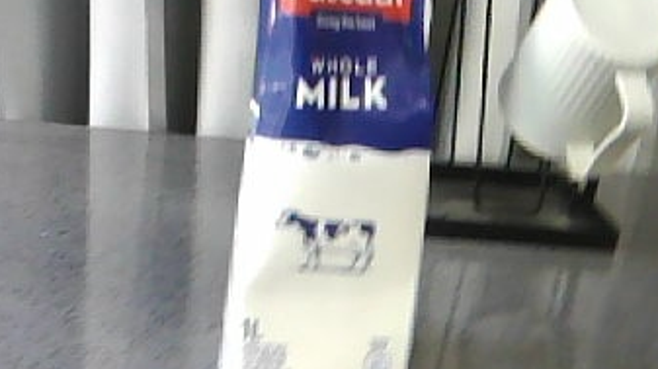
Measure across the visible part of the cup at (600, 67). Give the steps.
Actual size ≈ 8.4 cm
Edge pixels: (531, 28), (653, 98)
Size in pixels = √((653 - 531)² + (98 - 28)²) = 141 px
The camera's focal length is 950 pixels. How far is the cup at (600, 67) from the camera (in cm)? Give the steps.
Depth = focal length × actual size / size in pixels = 950 × 8.4 / 141 = 56.6 cm
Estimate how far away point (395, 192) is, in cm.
36.4
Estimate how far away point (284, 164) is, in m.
0.351
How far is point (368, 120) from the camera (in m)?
0.352
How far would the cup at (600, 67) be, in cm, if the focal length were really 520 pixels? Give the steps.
Depth = focal length × actual size / size in pixels = 520 × 8.4 / 141 = 31.0 cm
